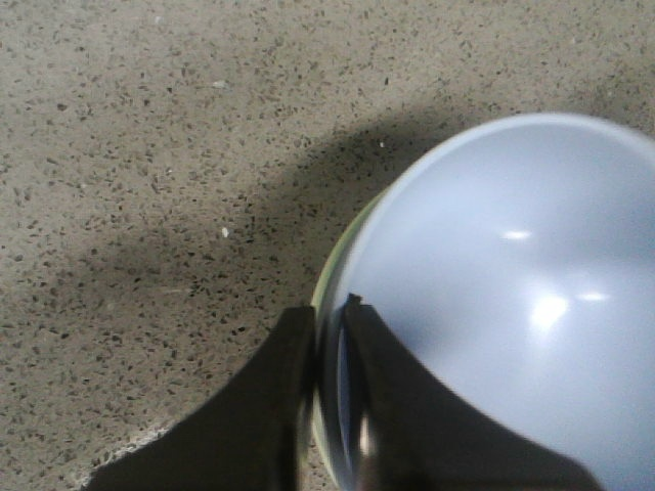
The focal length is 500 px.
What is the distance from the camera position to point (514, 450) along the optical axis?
0.064 metres

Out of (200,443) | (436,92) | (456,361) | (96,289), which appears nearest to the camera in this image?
(200,443)

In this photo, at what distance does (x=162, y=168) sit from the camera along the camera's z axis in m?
0.201

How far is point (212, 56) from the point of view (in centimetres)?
21.0

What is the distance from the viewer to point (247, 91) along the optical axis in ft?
0.694

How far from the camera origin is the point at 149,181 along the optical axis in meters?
0.200

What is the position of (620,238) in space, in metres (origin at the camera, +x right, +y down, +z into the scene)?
(0.094, 0.005, 0.162)

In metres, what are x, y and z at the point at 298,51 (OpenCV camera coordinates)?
(-0.013, -0.074, 0.218)

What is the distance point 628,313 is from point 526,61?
12.9cm

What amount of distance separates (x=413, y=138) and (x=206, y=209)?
3.77 inches

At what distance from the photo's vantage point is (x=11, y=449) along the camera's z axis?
181 millimetres

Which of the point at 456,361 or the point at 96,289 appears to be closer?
the point at 456,361

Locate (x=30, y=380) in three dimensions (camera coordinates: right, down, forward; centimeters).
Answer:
(-10.9, 5.7, 18.4)

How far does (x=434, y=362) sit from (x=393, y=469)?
0.108 m

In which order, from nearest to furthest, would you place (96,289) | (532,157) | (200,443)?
(200,443) → (532,157) → (96,289)

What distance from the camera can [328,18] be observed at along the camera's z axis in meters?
0.222

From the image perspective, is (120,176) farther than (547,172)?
Yes

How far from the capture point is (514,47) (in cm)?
23.9

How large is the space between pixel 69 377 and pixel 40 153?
0.279 feet

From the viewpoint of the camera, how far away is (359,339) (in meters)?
0.101

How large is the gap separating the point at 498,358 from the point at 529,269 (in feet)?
0.105

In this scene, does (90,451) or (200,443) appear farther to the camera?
(90,451)
